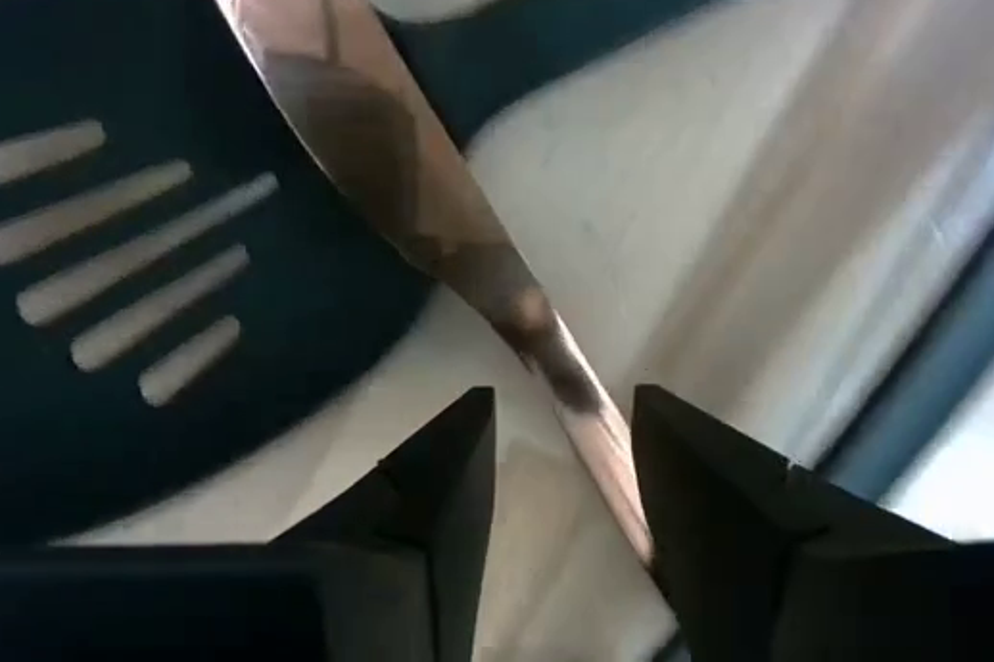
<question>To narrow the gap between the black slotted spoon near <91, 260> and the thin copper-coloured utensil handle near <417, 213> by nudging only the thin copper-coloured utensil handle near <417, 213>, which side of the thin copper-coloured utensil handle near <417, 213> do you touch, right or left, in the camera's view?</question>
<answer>right</answer>
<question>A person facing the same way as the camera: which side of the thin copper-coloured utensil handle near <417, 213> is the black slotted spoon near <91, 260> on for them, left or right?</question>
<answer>left</answer>
